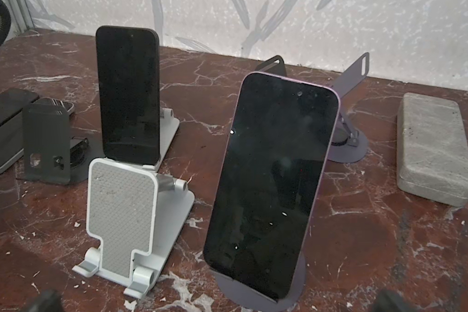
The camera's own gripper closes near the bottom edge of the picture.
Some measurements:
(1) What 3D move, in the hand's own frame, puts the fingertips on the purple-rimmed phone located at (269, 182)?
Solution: 3.8 cm to the right, 4.5 cm down, 11.9 cm forward.
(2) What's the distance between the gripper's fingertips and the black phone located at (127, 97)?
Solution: 28.4 cm.
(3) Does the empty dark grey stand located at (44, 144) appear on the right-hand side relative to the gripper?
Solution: No.
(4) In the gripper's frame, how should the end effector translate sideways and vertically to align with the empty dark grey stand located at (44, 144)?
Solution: 19.3 cm to the left, 8.5 cm down.
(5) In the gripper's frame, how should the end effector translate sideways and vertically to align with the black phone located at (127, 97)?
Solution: 10.1 cm to the left, 4.1 cm down.
